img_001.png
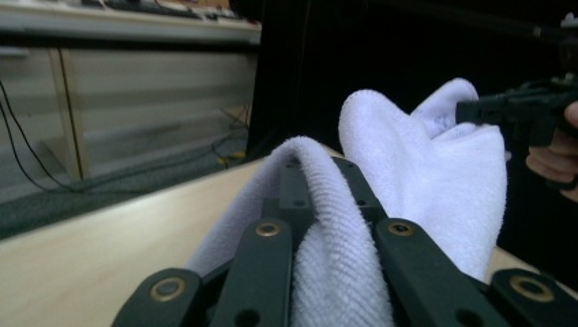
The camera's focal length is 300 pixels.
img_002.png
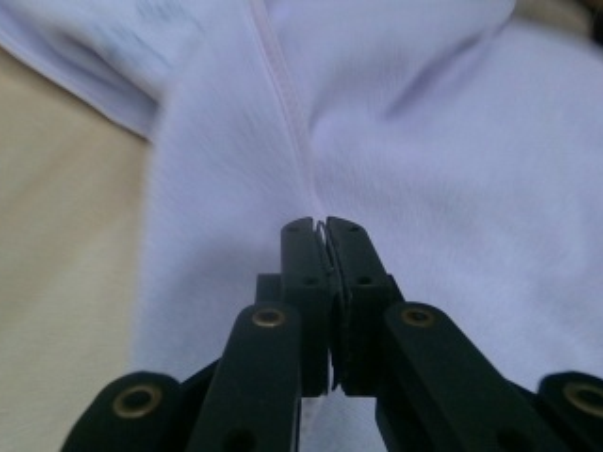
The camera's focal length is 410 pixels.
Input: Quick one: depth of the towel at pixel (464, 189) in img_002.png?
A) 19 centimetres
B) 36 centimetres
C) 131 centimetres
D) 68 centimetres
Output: A
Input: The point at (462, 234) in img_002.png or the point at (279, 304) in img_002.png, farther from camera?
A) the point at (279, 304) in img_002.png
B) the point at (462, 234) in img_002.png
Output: B
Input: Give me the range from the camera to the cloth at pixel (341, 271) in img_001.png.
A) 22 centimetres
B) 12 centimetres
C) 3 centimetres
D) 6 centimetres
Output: D
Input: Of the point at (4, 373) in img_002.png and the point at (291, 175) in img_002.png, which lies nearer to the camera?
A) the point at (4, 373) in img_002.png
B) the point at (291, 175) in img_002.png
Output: A
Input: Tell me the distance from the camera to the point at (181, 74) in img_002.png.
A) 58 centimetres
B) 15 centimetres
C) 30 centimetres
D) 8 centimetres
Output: B
